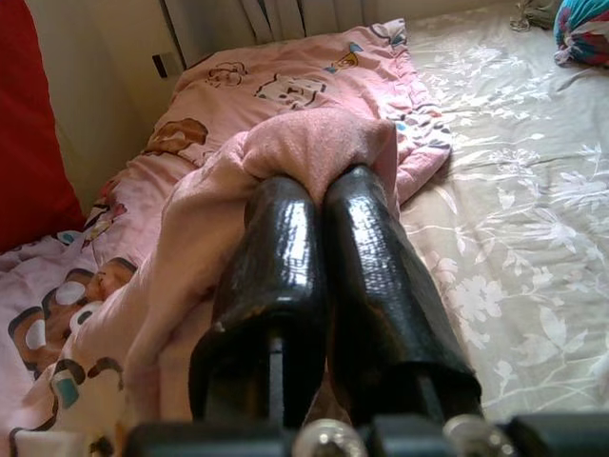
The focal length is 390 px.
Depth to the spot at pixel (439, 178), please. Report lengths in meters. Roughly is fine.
Approximately 0.66 meters.
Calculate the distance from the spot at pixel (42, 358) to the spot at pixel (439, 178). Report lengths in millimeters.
About 644 millimeters.
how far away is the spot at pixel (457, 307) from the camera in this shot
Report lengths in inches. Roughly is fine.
Maybe 18 inches.
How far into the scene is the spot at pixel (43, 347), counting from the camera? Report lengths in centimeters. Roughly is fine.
Around 49 centimeters.
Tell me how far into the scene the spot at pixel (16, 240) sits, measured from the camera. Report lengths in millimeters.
Roughly 662 millimeters.
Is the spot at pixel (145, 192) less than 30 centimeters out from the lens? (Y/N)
N.
